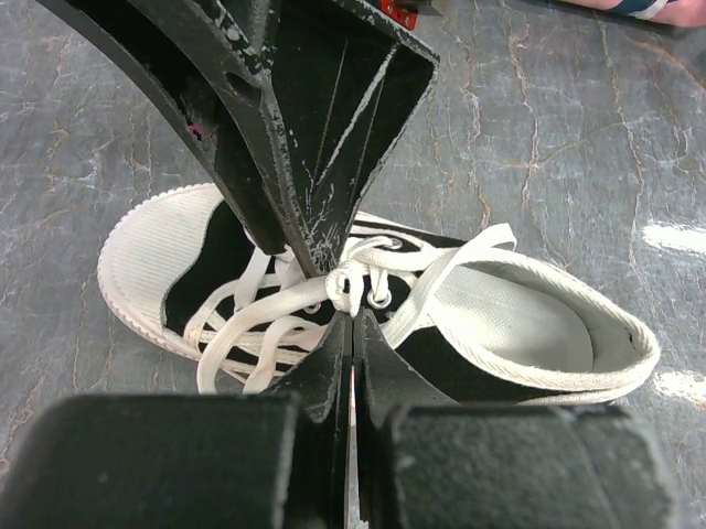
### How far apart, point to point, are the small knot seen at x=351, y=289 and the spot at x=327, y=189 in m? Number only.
0.041

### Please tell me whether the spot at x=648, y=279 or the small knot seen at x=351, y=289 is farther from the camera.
spot at x=648, y=279

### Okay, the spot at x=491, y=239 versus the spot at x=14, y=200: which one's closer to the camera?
spot at x=491, y=239

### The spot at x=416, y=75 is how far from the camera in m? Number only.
0.128

